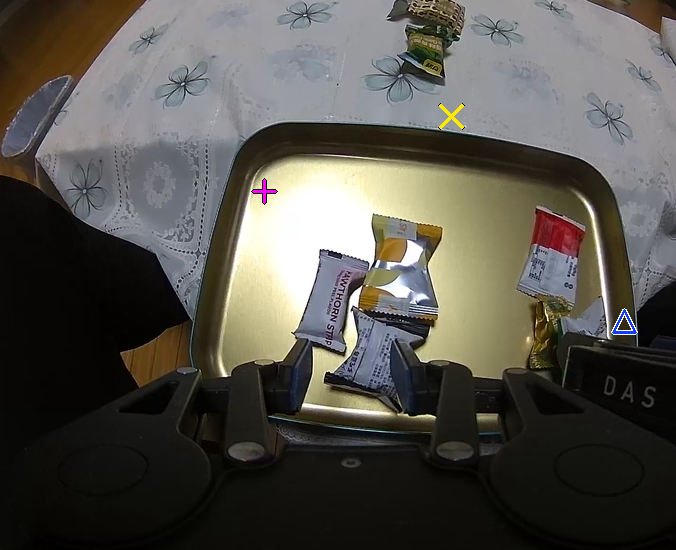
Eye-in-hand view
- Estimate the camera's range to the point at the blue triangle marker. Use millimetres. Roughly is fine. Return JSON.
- {"estimate_mm": 197}
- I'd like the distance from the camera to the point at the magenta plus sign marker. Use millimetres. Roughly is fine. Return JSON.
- {"estimate_mm": 269}
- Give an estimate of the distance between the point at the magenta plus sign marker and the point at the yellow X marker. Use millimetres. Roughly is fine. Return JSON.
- {"estimate_mm": 182}
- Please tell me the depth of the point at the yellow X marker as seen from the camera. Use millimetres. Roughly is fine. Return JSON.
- {"estimate_mm": 291}
